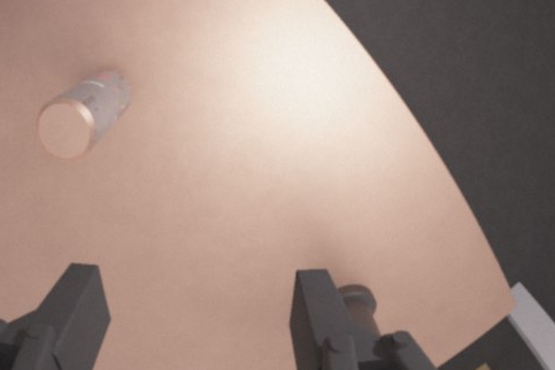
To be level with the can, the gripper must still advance 0.17 m.
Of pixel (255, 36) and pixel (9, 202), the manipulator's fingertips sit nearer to pixel (255, 36).
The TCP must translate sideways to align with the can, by 0.10 m to the left.
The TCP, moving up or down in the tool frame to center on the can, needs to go 0.02 m up.
